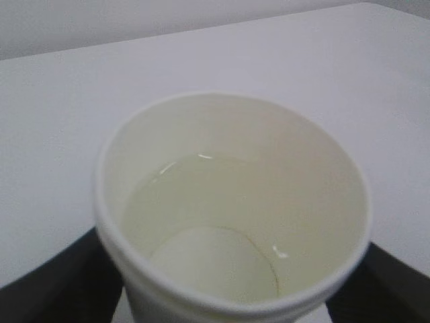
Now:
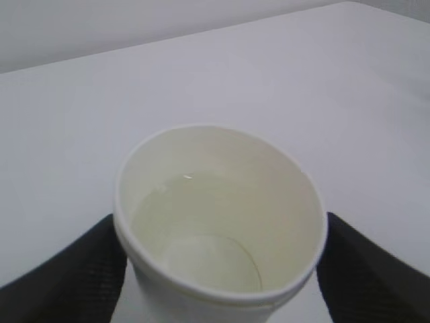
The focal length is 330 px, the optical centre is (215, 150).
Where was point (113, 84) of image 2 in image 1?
[127, 74]
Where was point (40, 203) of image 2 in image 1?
[47, 198]
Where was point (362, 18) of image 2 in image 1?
[381, 18]
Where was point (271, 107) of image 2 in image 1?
[296, 102]
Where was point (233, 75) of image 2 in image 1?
[253, 69]
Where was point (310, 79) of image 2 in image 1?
[335, 75]
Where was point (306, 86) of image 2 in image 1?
[331, 82]
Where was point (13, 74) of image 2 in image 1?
[18, 61]
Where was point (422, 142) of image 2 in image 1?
out of view
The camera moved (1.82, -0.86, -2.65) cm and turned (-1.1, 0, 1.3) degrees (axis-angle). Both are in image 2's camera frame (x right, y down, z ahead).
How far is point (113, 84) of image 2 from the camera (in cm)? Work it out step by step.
Same point in image 1: (127, 74)
Lens distortion: small
Without the rotation = (127, 74) rotated by (1.1, 0, -1.3) degrees = (125, 69)
Shift in y = 69 − 84 = -15 px
Pixels from centre = 69 − 150 = -81 px
Depth = (focal length × move down − pixels from centre × move ahead) / shift = (330 × (-0.86) − (-81) × (-2.65)) / (-15) = (-283.8 − 214.65) / (-15) = -498.45 / (-15) = 33.2 cm
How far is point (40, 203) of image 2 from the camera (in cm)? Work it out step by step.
Same point in image 1: (47, 198)
Lens distortion: small
Without the rotation = (47, 198) rotated by (1.1, 0, -1.3) degrees = (49, 195)
Shift in x = 49 − 40 = 9 px, too small to triangulate
Depth ≈ 21.2 cm
